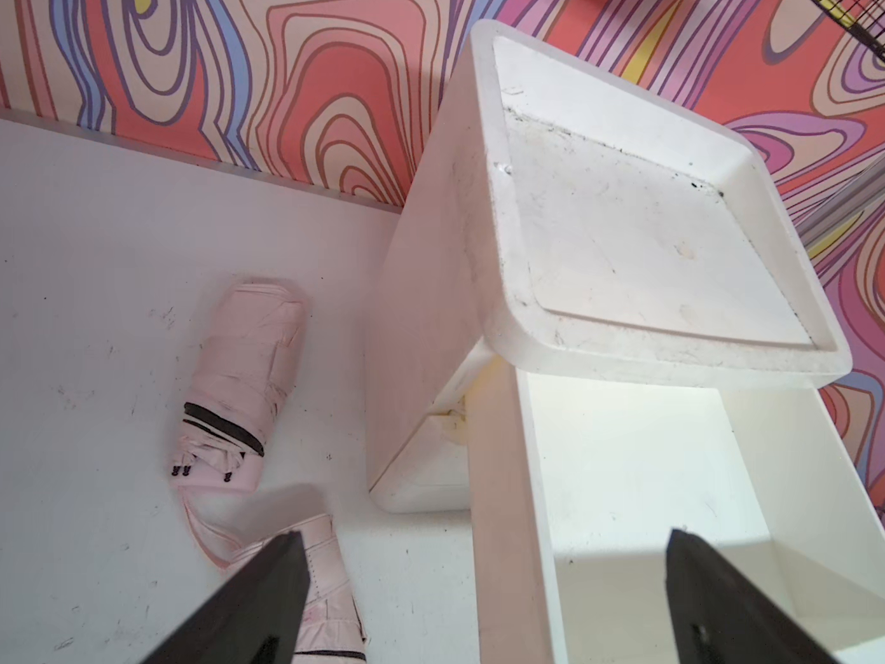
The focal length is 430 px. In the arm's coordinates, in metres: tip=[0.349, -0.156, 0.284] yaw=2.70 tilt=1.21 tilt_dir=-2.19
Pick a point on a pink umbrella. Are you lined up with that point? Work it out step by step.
Pink umbrella: at (239, 378)
Where the gripper would land, going straight down: (322, 647)
Offset right in the picture ≈ -0.095 m
Offset up in the picture ≈ 0.150 m
Picture right, in the arm's axes = (cos(yaw), sin(yaw)) = (cos(2.70), sin(2.70)) = (-0.904, 0.427)
Picture up, in the arm's axes = (-sin(yaw), cos(yaw)) = (-0.427, -0.904)
Move = offset right · picture right + offset up · picture up = -0.095 · (-0.904, 0.427) + 0.150 · (-0.427, -0.904) = (0.022, -0.176) m
New position = tip + move = (0.349, -0.156) + (0.022, -0.176) = (0.371, -0.332) m
Length of the move = √(0.022² + (-0.176)²) = 0.177 m
Lined up (within 0.02 m)? 0.177 ≥ 0.02, so no
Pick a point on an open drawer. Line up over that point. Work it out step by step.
Open drawer: at (507, 470)
Where the gripper would land, going straight down: (322, 647)
Offset right in the picture ≈ 0.038 m
Offset up in the picture ≈ 0.046 m
Picture right, in the arm's axes = (cos(yaw), sin(yaw)) = (cos(2.70), sin(2.70)) = (-0.904, 0.427)
Picture up, in the arm's axes = (-sin(yaw), cos(yaw)) = (-0.427, -0.904)
Move = offset right · picture right + offset up · picture up = 0.038 · (-0.904, 0.427) + 0.046 · (-0.427, -0.904) = (-0.054, -0.025) m
New position = tip + move = (0.349, -0.156) + (-0.054, -0.025) = (0.295, -0.181) m
Length of the move = √((-0.054)² + (-0.025)²) = 0.060 m
Lined up before the move (within 0.02 m)? 0.060 ≥ 0.02, so no
